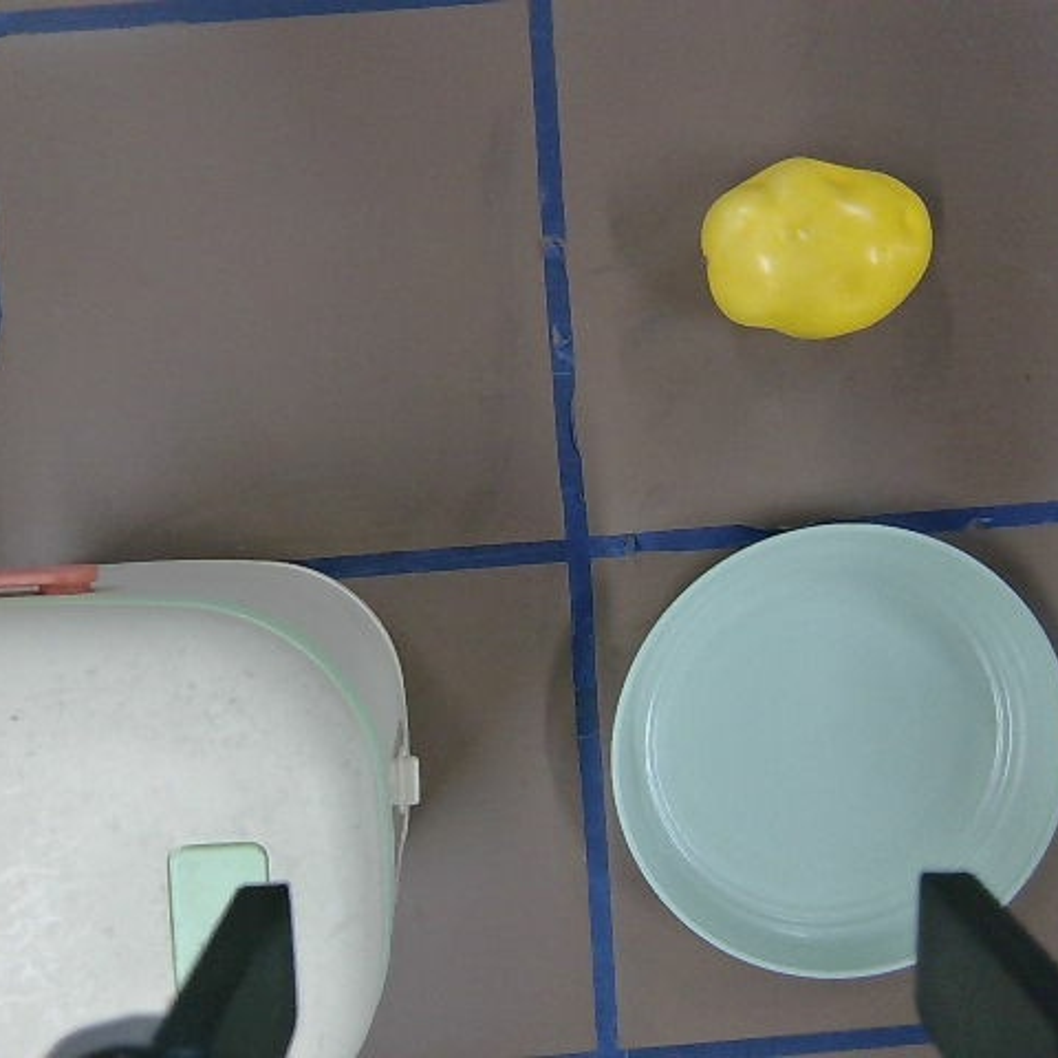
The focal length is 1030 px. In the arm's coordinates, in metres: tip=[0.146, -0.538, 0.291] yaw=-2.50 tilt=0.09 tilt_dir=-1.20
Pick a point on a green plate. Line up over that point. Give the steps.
Green plate: pixel (843, 717)
Where the gripper would land: (537, 640)
Error right in the picture ≈ 0.135 m
Error up in the picture ≈ -0.036 m
Picture right, in the arm's axes = (cos(yaw), sin(yaw)) = (cos(-2.50), sin(-2.50)) = (-0.801, -0.598)
Picture up, in the arm's axes = (-sin(yaw), cos(yaw)) = (0.598, -0.801)
Move = error right * picture right + error up * picture up = 0.135 * (-0.801, -0.598) + (-0.036) * (0.598, -0.801) = (-0.130, -0.052) m
Goal = tip + move = (0.146, -0.538) + (-0.130, -0.052) = (0.016, -0.590) m
Distance to move = sqrt((-0.130)^2 + (-0.052)^2) = 0.140 m
Already lined up (within 0.02 m)? 0.140 >= 0.02, so no
